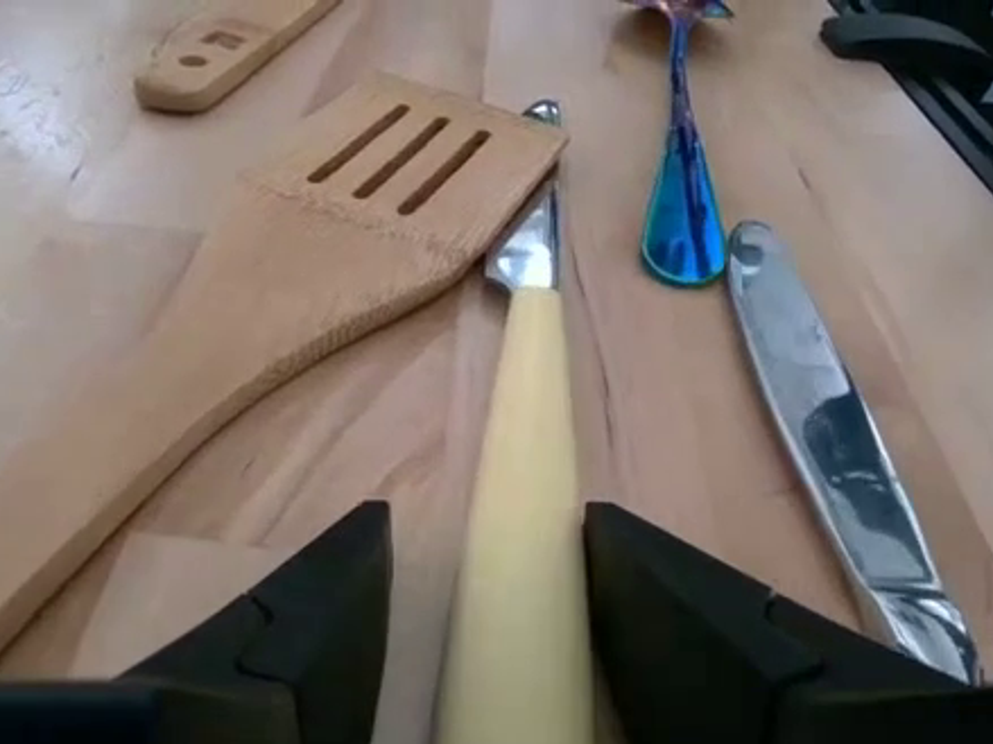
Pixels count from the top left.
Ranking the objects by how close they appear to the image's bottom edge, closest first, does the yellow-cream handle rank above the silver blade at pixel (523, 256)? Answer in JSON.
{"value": "yes"}
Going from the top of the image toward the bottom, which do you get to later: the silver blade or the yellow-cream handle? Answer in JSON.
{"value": "the yellow-cream handle"}
